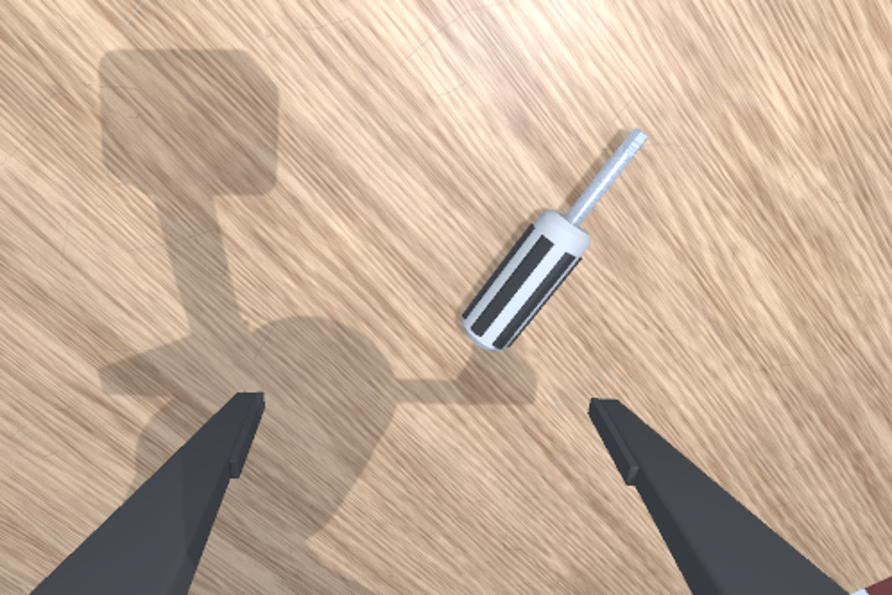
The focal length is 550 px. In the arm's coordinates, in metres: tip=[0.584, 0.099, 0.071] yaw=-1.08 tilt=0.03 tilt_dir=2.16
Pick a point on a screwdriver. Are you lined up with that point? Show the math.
Screwdriver: at (540, 262)
Spot straight below the gripper: (420, 270)
Offset right in the image ≈ 0.049 m
Offset up in the image ≈ 0.016 m
Image right, in the arm's axes = (cos(yaw), sin(yaw)) = (cos(-1.08), sin(-1.08)) = (0.471, -0.882)
Image up, in the arm's axes = (-sin(yaw), cos(yaw)) = (0.882, 0.471)
Move = offset right * image right + offset up * image up = 0.049 * (0.471, -0.882) + 0.016 * (0.882, 0.471) = (0.037, -0.036) m
Target = tip + move = (0.584, 0.099) + (0.037, -0.036) = (0.621, 0.063) m
Distance to move = sqrt(0.037^2 + (-0.036)^2) = 0.052 m
Lined up (within 0.02 m)? 0.052 >= 0.02, so no
